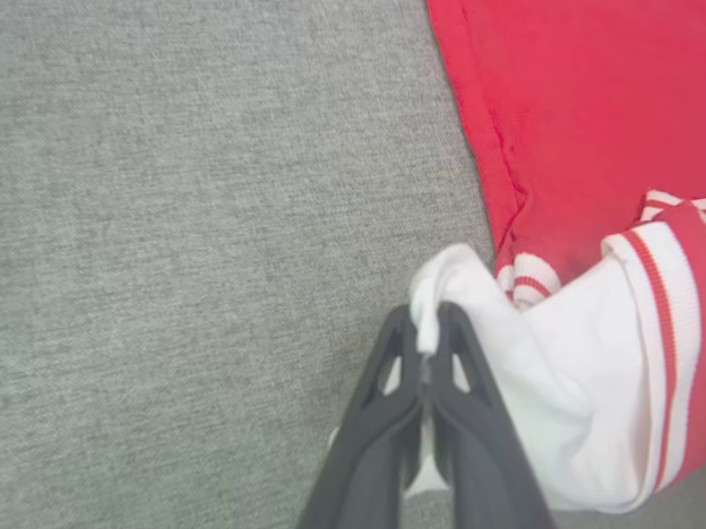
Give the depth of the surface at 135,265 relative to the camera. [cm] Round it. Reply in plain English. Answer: The surface at 135,265 appears at a camera distance of 15 centimetres.
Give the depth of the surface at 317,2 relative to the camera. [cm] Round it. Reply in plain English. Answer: The surface at 317,2 appears at a camera distance of 20 centimetres.
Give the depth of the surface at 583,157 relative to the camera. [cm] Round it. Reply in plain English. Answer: The surface at 583,157 appears at a camera distance of 19 centimetres.
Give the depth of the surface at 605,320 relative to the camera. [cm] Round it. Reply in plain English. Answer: The surface at 605,320 appears at a camera distance of 14 centimetres.
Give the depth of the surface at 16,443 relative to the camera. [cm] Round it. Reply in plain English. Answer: The surface at 16,443 appears at a camera distance of 14 centimetres.
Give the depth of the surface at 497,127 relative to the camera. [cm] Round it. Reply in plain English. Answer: The surface at 497,127 appears at a camera distance of 19 centimetres.
